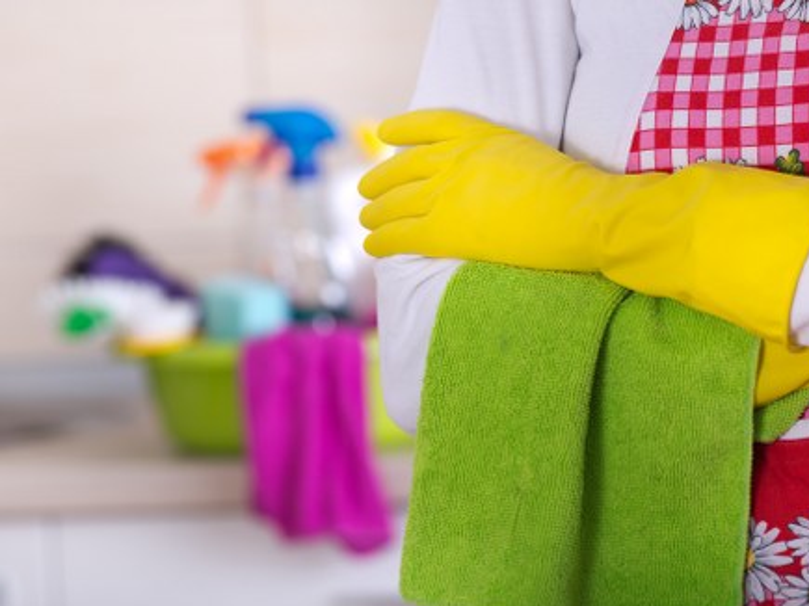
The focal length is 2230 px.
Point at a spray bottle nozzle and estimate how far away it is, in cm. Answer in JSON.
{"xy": [296, 134], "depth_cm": 246.0}
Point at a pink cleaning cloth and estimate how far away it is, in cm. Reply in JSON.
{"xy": [313, 437], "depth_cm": 236.7}
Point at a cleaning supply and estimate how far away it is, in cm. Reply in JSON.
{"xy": [599, 218], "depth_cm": 134.8}
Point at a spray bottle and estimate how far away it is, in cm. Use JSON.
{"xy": [302, 214], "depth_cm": 249.9}
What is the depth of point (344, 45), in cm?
287.5
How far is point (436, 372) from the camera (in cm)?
139.7
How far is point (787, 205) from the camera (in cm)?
129.8
